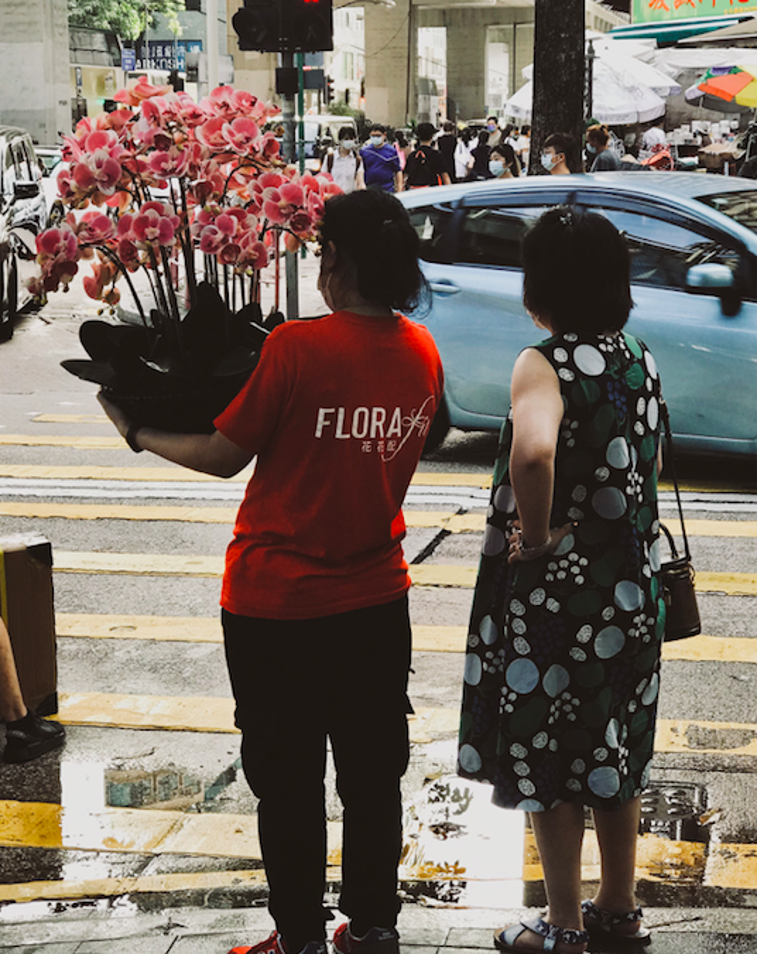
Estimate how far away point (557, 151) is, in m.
11.195
